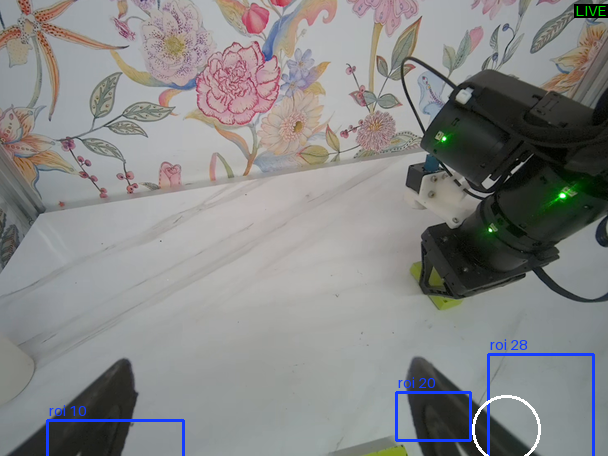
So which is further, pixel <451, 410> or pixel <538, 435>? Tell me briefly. Pixel <538, 435>.
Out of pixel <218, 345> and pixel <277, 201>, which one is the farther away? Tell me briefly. It's pixel <277, 201>.
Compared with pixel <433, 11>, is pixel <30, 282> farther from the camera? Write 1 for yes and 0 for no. 0
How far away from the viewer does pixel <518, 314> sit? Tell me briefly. The depth is 366 mm.
